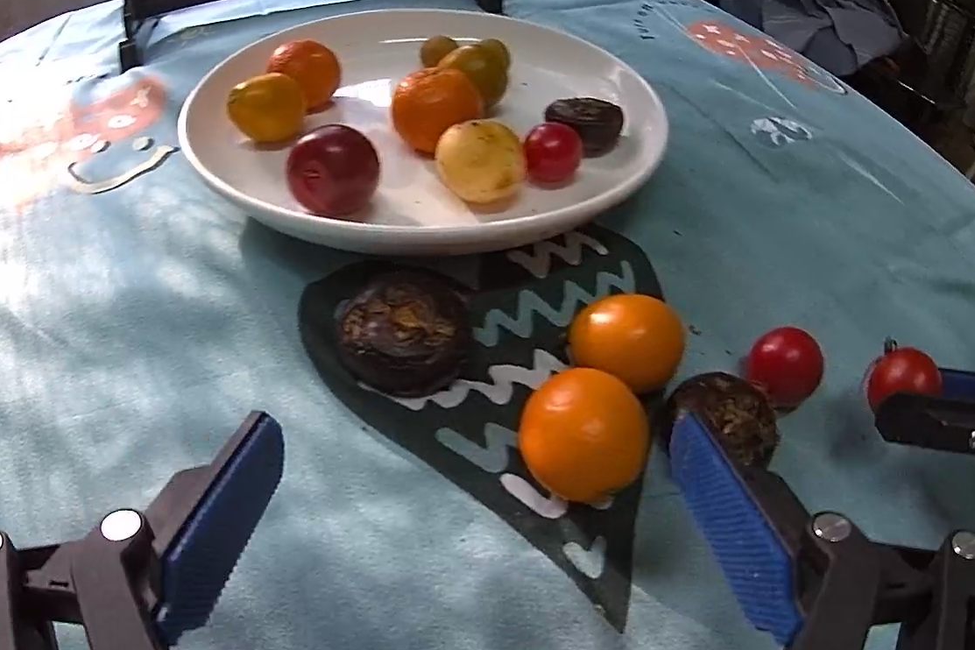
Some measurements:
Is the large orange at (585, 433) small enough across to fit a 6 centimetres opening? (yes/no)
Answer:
Yes
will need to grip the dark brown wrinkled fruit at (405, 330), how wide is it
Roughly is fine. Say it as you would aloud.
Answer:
Four centimetres
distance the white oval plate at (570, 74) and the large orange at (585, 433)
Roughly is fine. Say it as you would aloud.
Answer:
Twenty-six centimetres
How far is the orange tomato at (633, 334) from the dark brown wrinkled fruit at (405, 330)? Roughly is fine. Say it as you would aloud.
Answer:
Seven centimetres
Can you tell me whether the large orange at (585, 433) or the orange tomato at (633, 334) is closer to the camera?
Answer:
The large orange
